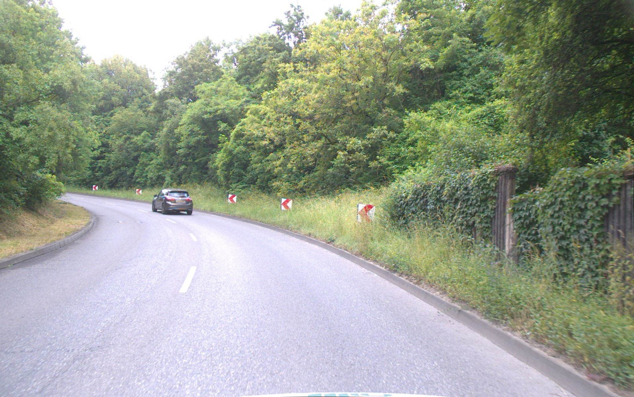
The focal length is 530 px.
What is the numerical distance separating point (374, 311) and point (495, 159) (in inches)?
198

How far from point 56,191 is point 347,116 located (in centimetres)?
1334

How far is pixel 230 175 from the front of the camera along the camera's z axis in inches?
1581

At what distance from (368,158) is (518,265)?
16.7 metres

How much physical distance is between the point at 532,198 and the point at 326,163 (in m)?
21.8

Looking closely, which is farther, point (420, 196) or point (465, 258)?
point (420, 196)

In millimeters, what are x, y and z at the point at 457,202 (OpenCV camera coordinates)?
(2665, 144, 10495)

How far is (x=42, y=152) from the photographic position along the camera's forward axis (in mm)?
13633

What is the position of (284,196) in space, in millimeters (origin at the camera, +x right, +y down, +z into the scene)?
(-2153, 46, 30539)

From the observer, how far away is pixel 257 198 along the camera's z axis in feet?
111

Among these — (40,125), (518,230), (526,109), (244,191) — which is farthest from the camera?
(244,191)

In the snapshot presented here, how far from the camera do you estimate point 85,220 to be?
22791mm

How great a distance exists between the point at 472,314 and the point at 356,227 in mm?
7383

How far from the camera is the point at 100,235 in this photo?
1845 centimetres

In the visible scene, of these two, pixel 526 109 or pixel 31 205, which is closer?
pixel 526 109

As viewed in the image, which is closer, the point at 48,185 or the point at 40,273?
the point at 40,273

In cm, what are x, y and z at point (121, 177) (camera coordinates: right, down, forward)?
(-2168, -180, 5750)

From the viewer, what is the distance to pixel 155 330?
6.15 m

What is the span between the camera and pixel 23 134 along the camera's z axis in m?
13.4

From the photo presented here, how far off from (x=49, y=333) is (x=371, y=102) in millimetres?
20907

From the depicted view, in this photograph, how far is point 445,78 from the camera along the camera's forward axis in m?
24.7

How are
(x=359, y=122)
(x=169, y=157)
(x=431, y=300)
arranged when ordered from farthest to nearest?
(x=169, y=157) > (x=359, y=122) > (x=431, y=300)

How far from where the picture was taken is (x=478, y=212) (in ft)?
31.7
